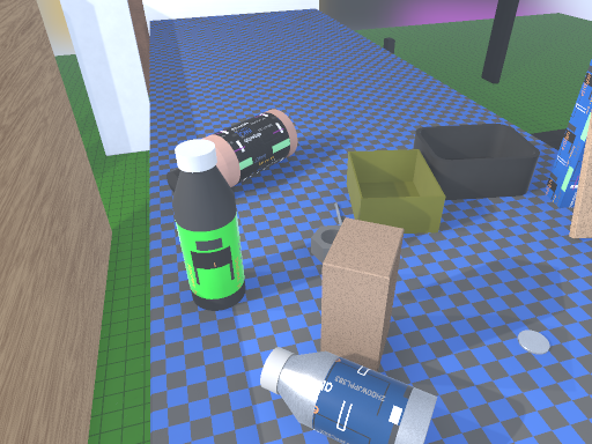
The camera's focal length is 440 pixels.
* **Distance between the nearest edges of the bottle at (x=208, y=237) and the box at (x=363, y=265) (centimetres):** 9.1 centimeters
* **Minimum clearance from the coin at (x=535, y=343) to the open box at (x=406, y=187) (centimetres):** 14.5 centimeters
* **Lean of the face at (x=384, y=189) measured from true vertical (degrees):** 90 degrees
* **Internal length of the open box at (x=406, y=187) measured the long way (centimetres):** 10.7 centimeters
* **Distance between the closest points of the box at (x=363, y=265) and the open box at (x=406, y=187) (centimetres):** 12.1 centimeters
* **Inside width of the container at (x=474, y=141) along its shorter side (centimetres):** 9.0 centimeters
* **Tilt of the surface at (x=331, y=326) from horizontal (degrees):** 90 degrees
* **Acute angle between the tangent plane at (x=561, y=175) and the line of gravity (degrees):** 0 degrees
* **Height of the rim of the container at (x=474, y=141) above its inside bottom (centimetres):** 4.7 centimeters
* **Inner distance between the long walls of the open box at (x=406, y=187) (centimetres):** 8.5 centimeters
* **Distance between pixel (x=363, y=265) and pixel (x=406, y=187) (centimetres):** 30.3 centimeters
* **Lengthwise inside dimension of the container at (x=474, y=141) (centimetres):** 12.0 centimeters
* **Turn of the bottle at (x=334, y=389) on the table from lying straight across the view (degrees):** 28 degrees
